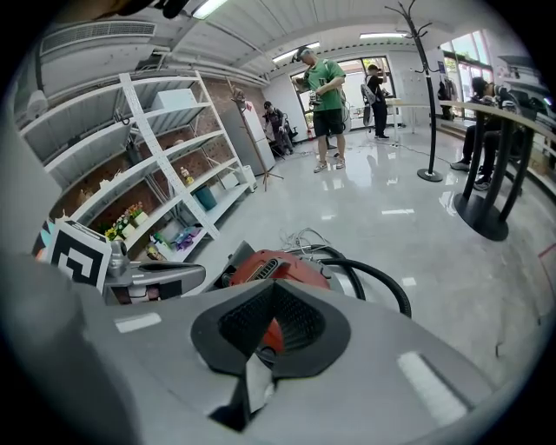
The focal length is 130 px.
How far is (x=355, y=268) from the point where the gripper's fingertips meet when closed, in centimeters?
59.0

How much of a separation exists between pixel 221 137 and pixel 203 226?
6.346 feet

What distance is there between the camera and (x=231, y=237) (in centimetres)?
122.1

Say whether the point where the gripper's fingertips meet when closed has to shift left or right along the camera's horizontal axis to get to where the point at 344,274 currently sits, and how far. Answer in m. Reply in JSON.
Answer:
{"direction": "right", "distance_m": 0.342}

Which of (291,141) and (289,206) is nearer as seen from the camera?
(289,206)

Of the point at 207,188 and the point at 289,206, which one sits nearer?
the point at 289,206

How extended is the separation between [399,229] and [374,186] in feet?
1.873

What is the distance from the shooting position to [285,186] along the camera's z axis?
5.605 ft

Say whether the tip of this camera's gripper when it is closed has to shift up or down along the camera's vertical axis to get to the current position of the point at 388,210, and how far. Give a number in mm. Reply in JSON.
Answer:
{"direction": "up", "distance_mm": 130}

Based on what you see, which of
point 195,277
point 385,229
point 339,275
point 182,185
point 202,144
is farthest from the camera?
point 202,144

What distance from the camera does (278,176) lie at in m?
1.929

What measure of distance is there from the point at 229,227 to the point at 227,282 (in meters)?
1.138

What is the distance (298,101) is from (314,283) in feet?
17.448

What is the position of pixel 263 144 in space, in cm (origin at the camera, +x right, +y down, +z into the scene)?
(-26.7, -152.5, 238.3)

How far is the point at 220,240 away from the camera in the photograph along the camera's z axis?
125.6 cm

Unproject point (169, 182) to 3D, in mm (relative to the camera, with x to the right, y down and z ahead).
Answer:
(-901, -333, 903)

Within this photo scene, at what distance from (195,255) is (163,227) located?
1.951 ft

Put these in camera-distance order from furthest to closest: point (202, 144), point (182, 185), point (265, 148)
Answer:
1. point (265, 148)
2. point (202, 144)
3. point (182, 185)

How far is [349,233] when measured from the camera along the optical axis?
769 millimetres

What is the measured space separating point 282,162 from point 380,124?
2.283 metres

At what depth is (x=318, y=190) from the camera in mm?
1314

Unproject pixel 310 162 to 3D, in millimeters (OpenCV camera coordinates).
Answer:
(590, -1055, 2174)

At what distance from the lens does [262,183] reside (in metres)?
2.132

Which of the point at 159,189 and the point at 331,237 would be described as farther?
the point at 159,189

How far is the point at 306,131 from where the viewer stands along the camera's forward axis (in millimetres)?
4106

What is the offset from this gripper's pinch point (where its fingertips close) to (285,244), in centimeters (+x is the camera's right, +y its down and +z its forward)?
(6.4, 10.7, 79.6)

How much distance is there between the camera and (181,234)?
1.085m
